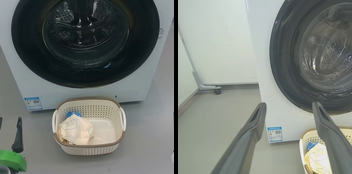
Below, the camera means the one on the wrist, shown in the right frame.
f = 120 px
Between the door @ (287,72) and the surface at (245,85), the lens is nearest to the door @ (287,72).
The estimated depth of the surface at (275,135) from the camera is 574mm.
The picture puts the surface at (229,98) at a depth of 1103mm.
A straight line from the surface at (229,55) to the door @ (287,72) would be 809mm long.
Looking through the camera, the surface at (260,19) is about 355mm away.
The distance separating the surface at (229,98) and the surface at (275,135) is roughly 655mm.
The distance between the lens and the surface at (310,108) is 445mm.
